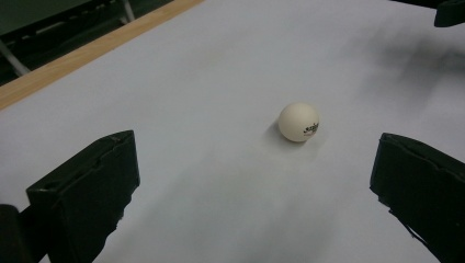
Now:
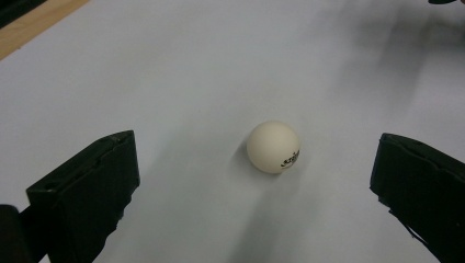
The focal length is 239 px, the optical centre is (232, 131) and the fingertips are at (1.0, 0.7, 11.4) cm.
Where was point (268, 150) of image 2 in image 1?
[293, 120]
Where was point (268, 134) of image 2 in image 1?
[293, 109]
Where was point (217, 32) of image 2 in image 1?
[261, 47]
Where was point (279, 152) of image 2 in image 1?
[302, 122]
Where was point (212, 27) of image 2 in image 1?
[257, 44]
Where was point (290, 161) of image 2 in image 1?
[310, 129]
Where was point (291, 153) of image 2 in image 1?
[311, 124]
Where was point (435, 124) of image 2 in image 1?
[444, 126]
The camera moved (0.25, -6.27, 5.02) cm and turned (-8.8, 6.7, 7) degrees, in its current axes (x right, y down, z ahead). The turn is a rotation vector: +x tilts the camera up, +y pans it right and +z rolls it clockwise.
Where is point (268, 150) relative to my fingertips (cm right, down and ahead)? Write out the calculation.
In image 1: (293, 120)
Lens distortion: small
Corrected for the turn = (293, 120) rotated by (8.8, -6.7, -7) degrees = (261, 78)
Disparity in y = 78 - 150 = -72 px
Pixels from centre = 78 - 131 = -53 px
Depth = (focal length * move down - pixels from centre * move ahead) / disparity = (239 * (-6.27) - (-53) * 5.02) / (-72) = (-1498.53 - (-266.06)) / (-72) = -1232.47 / (-72) = 17.1 cm
Right of the camera = (x - centre x) * depth / focal length = (268 - 232) * 17.1 / 239 = 2.6 cm
Down from the camera = (y - centre y) * depth / focal length = (150 - 131) * 17.1 / 239 = 1.4 cm
Offset = (right, down, depth) - fingertips = (2.6, 1.4, 17.1) - (1.0, 0.7, 11.4) = (1.6, 0.7, 5.7) cm
Between the fingers? no
